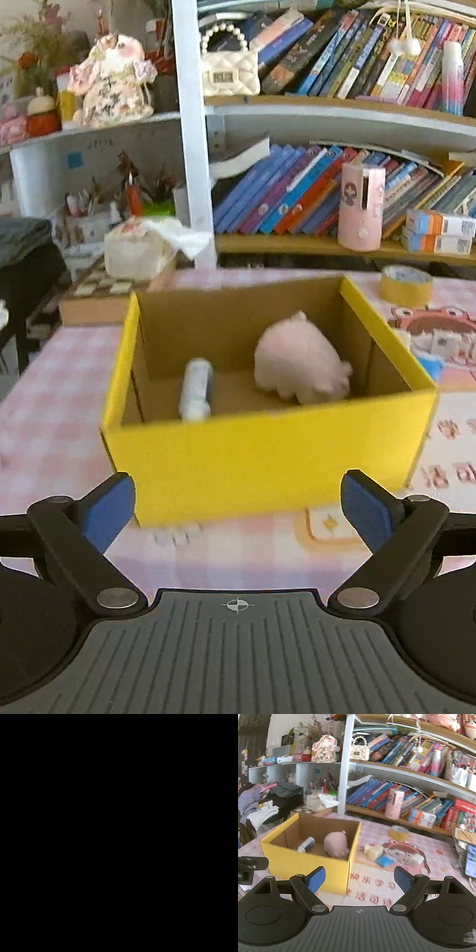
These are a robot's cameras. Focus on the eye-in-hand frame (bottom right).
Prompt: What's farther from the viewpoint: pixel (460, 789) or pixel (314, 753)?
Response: Pixel (314, 753).

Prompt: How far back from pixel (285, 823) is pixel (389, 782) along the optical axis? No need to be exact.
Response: Approximately 343 millimeters.

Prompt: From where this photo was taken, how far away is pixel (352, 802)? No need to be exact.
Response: Approximately 855 millimeters.

